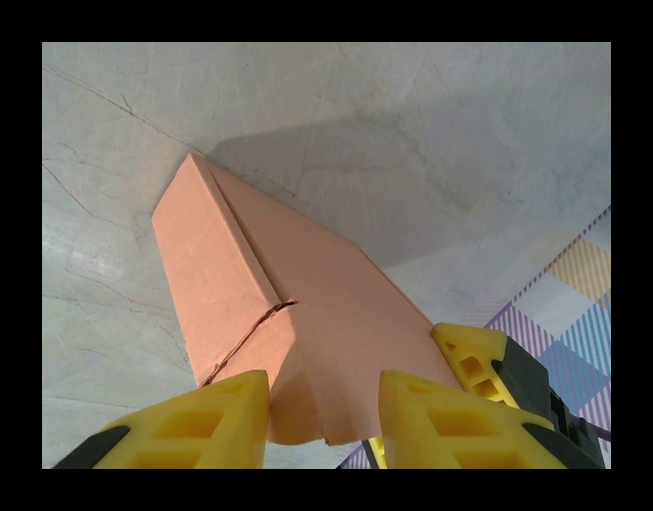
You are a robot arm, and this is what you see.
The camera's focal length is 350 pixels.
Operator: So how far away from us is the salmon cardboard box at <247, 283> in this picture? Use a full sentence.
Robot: Measured from the camera, the salmon cardboard box at <247, 283> is 114 mm away.
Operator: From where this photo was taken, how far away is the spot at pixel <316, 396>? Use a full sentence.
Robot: The spot at pixel <316, 396> has a depth from the camera of 88 mm.
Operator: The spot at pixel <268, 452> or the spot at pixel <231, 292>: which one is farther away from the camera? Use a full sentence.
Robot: From the camera's viewpoint, the farther of the spot at pixel <268, 452> and the spot at pixel <231, 292> is the spot at pixel <268, 452>.
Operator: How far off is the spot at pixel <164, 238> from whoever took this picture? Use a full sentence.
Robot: Relative to the camera, the spot at pixel <164, 238> sits at a depth of 159 mm.
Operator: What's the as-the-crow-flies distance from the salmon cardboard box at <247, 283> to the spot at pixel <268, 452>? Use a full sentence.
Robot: A string stretched from the salmon cardboard box at <247, 283> to the spot at pixel <268, 452> would measure 378 mm.
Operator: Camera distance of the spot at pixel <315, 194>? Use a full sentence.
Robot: Measured from the camera, the spot at pixel <315, 194> is 223 mm away.
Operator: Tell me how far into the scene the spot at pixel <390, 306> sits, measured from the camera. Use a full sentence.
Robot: The spot at pixel <390, 306> has a depth from the camera of 189 mm.
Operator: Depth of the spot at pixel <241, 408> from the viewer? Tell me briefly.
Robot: The depth of the spot at pixel <241, 408> is 69 mm.
